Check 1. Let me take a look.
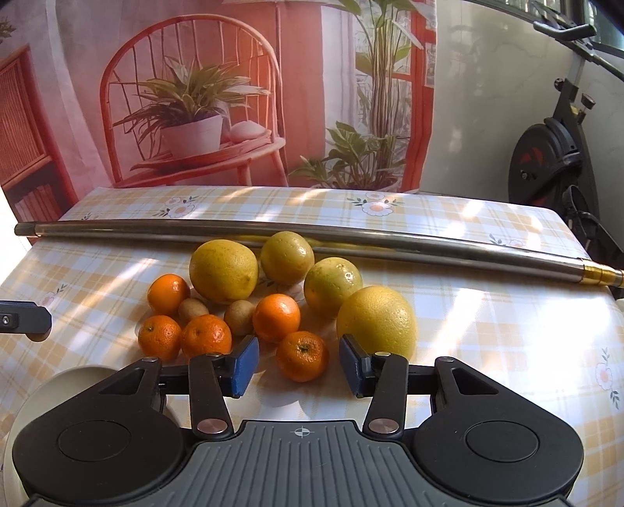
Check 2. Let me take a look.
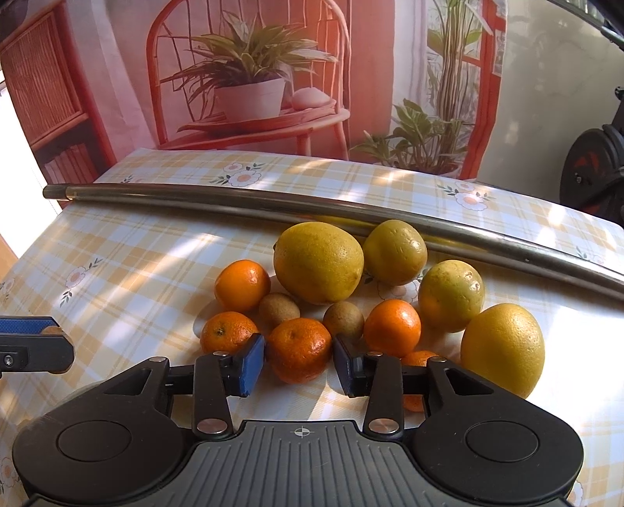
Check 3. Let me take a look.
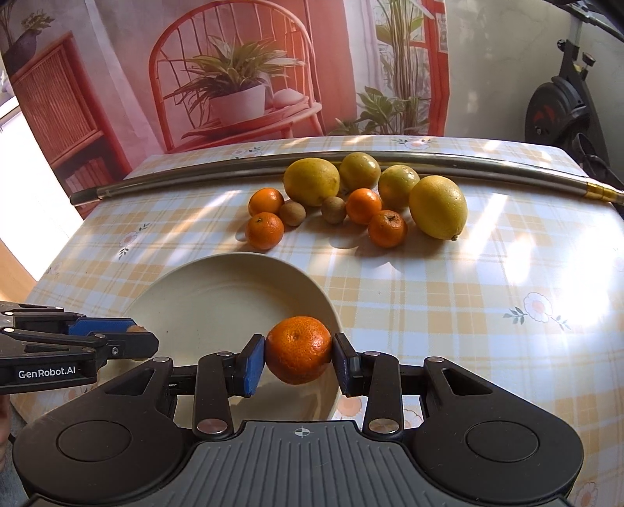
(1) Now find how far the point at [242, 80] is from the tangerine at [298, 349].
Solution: Around 697 mm.
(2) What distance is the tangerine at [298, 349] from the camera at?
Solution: Around 126 mm.
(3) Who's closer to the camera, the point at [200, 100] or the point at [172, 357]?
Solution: The point at [172, 357].
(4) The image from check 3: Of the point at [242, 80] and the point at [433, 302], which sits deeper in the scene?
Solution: The point at [242, 80].
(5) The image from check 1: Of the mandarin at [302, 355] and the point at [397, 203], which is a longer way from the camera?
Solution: The point at [397, 203].
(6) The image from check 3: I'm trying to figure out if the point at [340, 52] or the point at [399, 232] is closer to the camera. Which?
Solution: The point at [399, 232].
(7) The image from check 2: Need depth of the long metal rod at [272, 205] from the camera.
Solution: Around 258 mm.
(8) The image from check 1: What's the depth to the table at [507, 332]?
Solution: Around 206 mm.
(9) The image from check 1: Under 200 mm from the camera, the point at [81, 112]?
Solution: No.
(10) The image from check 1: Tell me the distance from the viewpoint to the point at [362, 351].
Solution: Around 109 mm.
